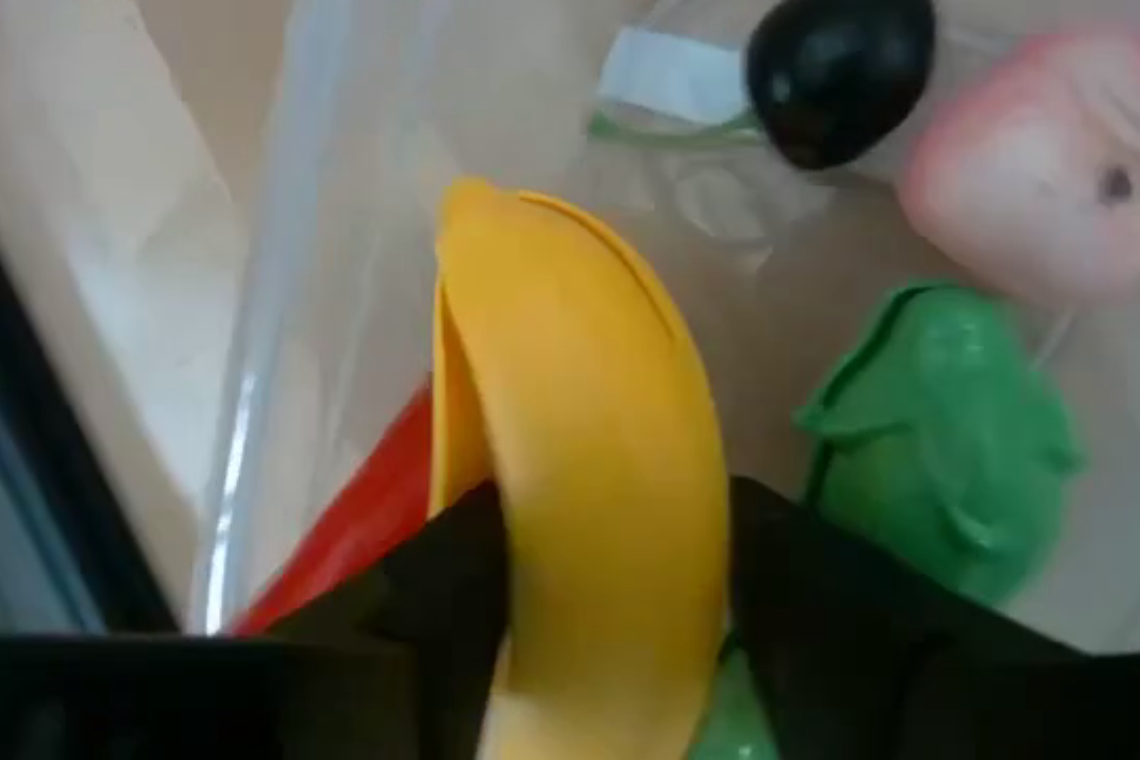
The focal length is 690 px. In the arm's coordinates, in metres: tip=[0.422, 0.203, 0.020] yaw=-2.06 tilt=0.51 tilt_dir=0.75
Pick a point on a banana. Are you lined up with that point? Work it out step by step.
Banana: at (585, 465)
Spot straight below the gripper: (622, 506)
Offset right in the picture ≈ 0.005 m, ignoring height (the point only appears left of the landing spot because of the viewpoint)
Offset up in the picture ≈ 0.014 m
Picture right, in the arm's axes = (cos(yaw), sin(yaw)) = (cos(-2.06), sin(-2.06)) = (-0.470, -0.883)
Picture up, in the arm's axes = (-sin(yaw), cos(yaw)) = (0.883, -0.470)
Move = offset right × picture right + offset up × picture up = 0.005 × (-0.470, -0.883) + 0.014 × (0.883, -0.470) = (0.010, -0.011) m
New position = tip + move = (0.422, 0.203) + (0.010, -0.011) = (0.432, 0.192) m
Distance to move = √(0.010² + (-0.011)²) = 0.015 m
Lined up (within 0.02 m)? 0.015 < 0.02, so yes
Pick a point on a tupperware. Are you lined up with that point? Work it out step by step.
Tupperware: at (332, 235)
Spot straight below the gripper: (622, 506)
Offset right in the picture ≈ -0.076 m
Offset up in the picture ≈ 0.045 m
Picture right, in the arm's axes = (cos(yaw), sin(yaw)) = (cos(-2.06), sin(-2.06)) = (-0.470, -0.883)
Picture up, in the arm's axes = (-sin(yaw), cos(yaw)) = (0.883, -0.470)
Move = offset right × picture right + offset up × picture up = -0.076 × (-0.470, -0.883) + 0.045 × (0.883, -0.470) = (0.075, 0.046) m
New position = tip + move = (0.422, 0.203) + (0.075, 0.046) = (0.497, 0.249) m
Distance to move = √(0.075² + 0.046²) = 0.088 m
Lined up (within 0.02 m)? 0.088 ≥ 0.02, so no
